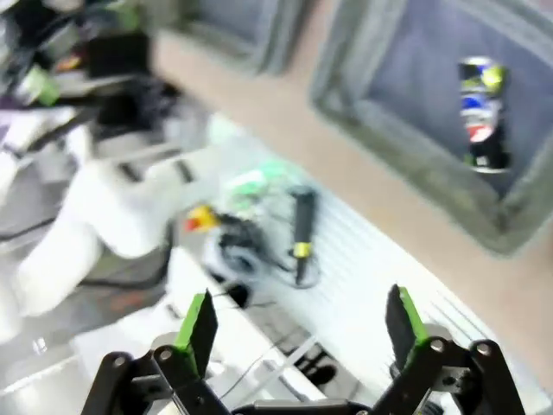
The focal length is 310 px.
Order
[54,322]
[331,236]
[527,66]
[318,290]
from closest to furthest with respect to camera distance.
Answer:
[527,66] → [331,236] → [318,290] → [54,322]

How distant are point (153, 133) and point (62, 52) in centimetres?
126.2

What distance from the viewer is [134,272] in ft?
11.536

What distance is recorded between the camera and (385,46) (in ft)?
1.043

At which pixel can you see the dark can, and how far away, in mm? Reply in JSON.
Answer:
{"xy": [483, 112], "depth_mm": 241}

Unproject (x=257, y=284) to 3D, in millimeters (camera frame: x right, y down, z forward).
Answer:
(-54, 206, 942)

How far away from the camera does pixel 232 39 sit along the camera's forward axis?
0.467 metres

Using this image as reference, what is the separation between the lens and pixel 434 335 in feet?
0.345

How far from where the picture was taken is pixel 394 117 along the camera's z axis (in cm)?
34.9

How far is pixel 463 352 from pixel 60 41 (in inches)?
79.57

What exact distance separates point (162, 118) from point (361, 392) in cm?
236.4

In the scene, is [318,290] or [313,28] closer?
[313,28]

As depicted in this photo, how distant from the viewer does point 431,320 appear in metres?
0.571

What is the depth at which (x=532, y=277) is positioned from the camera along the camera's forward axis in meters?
0.287

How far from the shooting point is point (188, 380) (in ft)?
0.301

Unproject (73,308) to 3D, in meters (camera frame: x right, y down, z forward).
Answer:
(-2.197, 1.010, 2.877)

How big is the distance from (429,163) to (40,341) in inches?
120.13

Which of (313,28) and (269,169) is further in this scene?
(269,169)
